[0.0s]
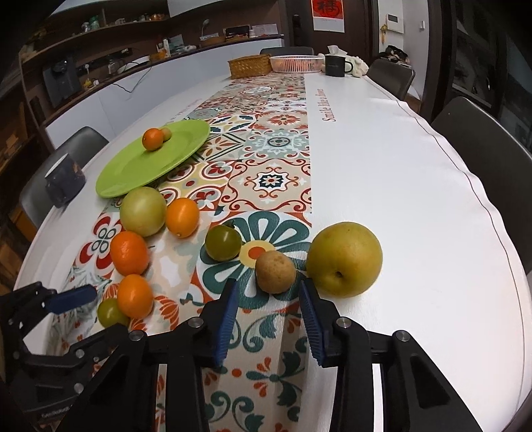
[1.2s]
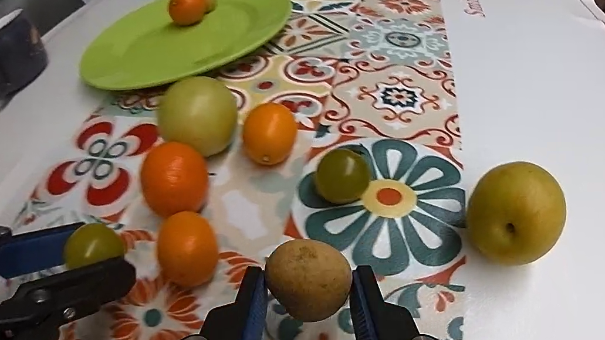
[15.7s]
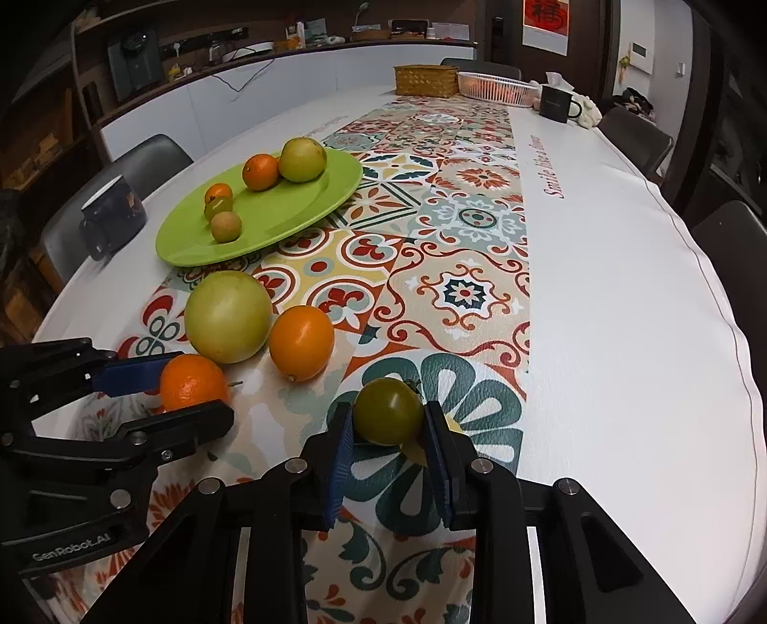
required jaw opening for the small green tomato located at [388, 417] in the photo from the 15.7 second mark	2.7 cm
